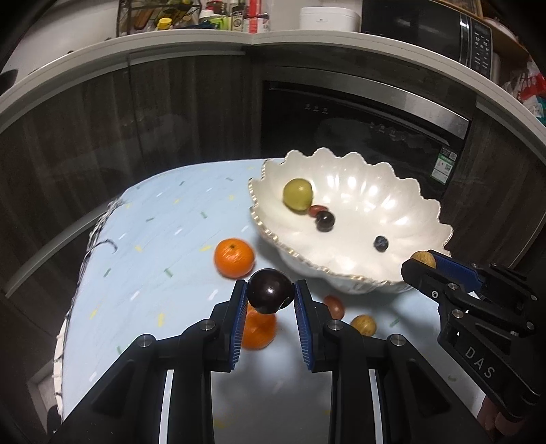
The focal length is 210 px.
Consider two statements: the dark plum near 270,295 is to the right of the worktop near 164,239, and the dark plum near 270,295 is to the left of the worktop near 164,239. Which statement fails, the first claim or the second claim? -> The second claim
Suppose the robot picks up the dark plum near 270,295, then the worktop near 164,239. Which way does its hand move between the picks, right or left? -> Left
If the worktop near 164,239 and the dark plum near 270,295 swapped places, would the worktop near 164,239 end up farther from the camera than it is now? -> No
